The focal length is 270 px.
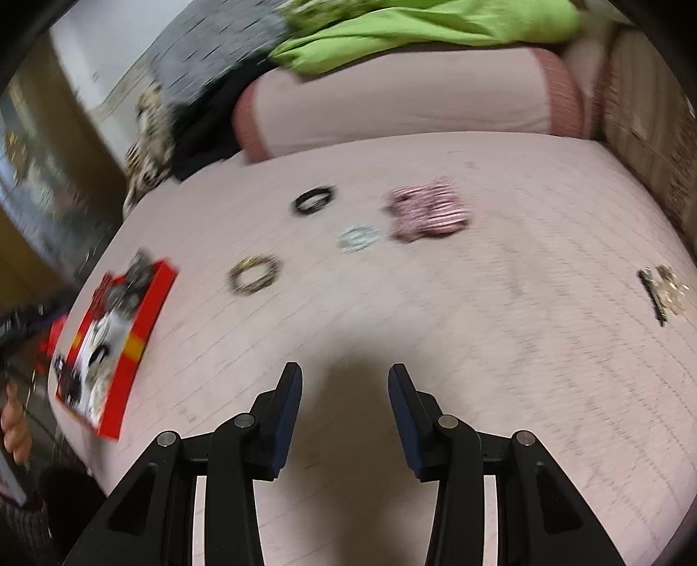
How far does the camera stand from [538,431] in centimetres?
12.6

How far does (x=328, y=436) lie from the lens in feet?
0.562

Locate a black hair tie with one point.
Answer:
(315, 199)

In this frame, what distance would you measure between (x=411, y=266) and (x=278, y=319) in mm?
133

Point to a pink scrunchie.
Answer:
[429, 209]

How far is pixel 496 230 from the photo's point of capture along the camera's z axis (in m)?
0.233

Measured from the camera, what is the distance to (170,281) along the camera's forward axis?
333 millimetres

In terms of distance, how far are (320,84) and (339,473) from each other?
61.3 centimetres

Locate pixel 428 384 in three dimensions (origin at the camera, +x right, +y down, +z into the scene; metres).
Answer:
(0.059, 0.058, 0.175)

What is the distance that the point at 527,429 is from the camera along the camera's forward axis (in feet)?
0.428

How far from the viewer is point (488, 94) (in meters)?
0.334

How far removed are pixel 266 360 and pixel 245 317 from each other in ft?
0.201

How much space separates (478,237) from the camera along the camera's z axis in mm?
235

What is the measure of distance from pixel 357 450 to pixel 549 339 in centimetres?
16.4

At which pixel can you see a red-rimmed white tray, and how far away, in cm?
(126, 348), 24.2 cm

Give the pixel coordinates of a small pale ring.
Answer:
[360, 237]

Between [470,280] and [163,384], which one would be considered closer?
[470,280]

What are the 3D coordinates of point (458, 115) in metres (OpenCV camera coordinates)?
(0.220, -0.354, 0.387)

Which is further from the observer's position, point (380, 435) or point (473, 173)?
point (473, 173)

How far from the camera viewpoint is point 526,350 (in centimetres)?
16.2

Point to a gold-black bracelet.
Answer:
[255,274]

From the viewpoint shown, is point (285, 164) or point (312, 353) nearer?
point (312, 353)

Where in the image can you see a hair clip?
[651,290]
